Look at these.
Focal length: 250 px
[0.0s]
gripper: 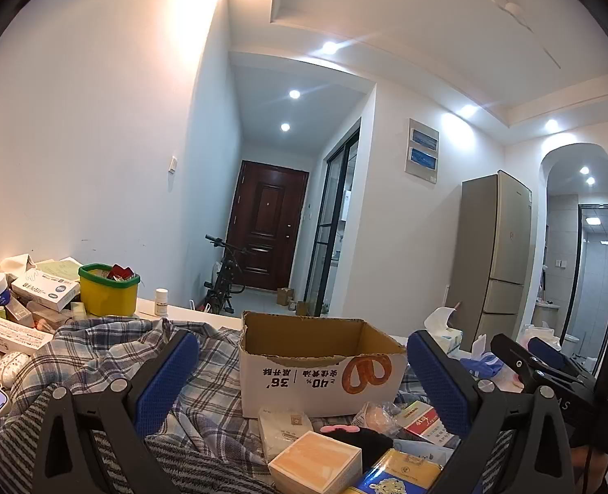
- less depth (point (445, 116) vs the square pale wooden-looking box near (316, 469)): The square pale wooden-looking box near (316, 469)
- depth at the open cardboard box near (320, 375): 0.26 m
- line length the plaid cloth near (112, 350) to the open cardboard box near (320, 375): 0.29 m
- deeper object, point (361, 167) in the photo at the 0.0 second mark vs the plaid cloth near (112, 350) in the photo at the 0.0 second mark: Point (361, 167) in the photo at the 0.0 second mark
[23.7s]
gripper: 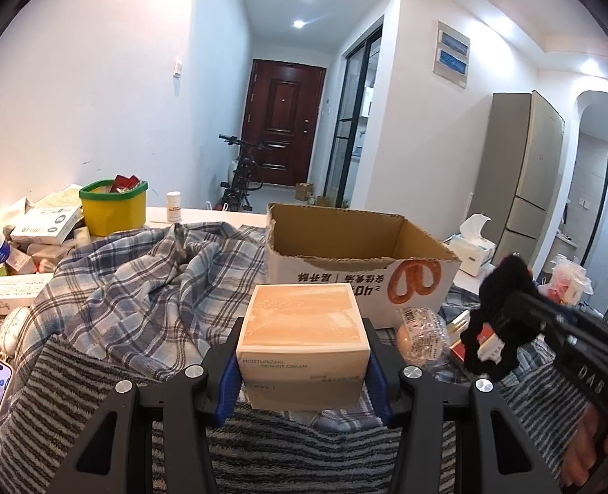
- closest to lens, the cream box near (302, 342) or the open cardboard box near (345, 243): The cream box
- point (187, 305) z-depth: 0.21 m
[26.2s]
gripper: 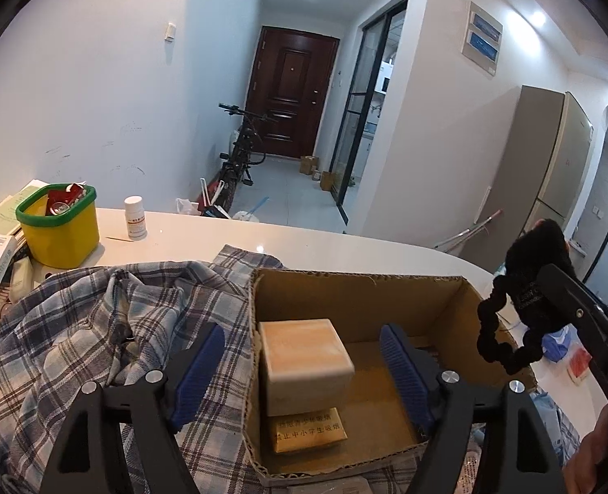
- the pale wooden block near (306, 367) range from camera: 0.12 m
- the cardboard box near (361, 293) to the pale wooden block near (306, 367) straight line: 0.09 m
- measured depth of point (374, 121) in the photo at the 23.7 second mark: 1.58 m
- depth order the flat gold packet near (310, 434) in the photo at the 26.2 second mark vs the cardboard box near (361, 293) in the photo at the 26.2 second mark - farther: The cardboard box
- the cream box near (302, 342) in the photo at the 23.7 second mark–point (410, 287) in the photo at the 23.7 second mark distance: 0.20 m
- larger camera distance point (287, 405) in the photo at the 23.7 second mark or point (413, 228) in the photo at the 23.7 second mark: Point (413, 228) in the photo at the 23.7 second mark
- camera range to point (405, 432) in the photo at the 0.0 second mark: 0.22 m
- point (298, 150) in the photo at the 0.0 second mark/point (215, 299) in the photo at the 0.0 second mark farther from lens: Point (298, 150) in the photo at the 0.0 second mark
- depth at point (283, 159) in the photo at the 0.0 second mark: 4.24 m
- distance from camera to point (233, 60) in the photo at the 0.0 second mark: 1.67 m
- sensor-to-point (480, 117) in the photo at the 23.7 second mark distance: 1.44 m
